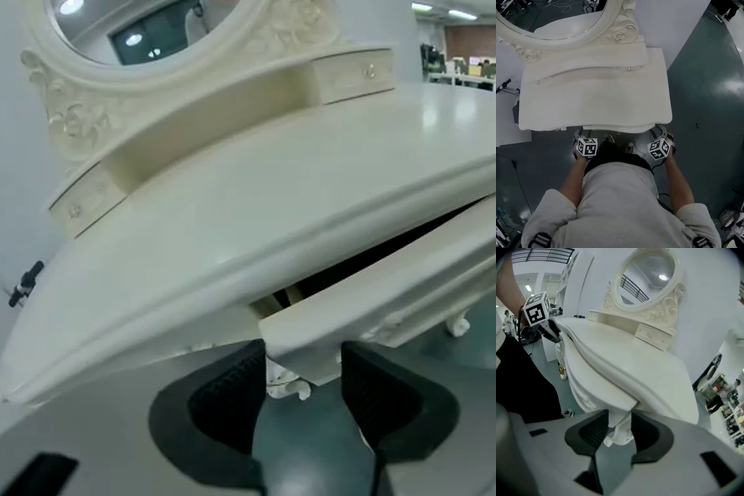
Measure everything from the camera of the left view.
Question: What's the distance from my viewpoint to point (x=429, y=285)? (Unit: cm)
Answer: 7.5

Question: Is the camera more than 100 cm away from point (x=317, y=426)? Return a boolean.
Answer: False

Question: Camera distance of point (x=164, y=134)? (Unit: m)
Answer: 0.351

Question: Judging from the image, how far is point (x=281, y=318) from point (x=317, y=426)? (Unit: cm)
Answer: 72.9

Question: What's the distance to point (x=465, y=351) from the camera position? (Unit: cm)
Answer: 33.0

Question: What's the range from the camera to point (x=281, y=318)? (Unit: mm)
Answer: 94

